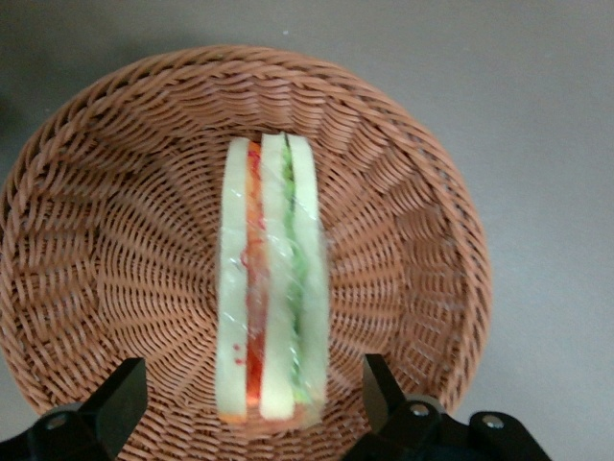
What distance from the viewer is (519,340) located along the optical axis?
0.930 feet

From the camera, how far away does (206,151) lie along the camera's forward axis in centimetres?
23.8

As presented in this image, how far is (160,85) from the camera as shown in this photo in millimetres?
190

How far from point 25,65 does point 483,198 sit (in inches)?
12.39

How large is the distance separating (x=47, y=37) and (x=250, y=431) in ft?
0.983

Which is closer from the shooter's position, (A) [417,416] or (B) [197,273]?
(A) [417,416]

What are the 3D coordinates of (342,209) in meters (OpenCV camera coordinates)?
(0.021, -0.017, 0.244)

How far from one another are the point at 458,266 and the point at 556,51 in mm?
158

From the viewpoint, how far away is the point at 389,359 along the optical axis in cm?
26.9

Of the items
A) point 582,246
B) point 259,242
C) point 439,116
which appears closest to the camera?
point 259,242

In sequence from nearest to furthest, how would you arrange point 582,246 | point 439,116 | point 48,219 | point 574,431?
point 48,219, point 439,116, point 582,246, point 574,431

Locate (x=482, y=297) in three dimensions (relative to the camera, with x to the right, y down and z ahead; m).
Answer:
(0.100, 0.036, 0.214)

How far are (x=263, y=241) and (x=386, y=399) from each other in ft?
0.314

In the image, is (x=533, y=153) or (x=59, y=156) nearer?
(x=59, y=156)

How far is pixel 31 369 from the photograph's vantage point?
0.753ft

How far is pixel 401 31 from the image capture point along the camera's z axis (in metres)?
0.235

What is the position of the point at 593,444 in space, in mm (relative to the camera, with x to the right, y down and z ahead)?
(232, 171, 304)

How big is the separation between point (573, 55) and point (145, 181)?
289 millimetres

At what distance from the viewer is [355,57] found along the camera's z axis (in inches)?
9.38

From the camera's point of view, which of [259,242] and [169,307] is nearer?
[259,242]

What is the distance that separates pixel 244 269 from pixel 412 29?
0.606 ft

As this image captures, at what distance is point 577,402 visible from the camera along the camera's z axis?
0.296m

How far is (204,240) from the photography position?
0.824ft
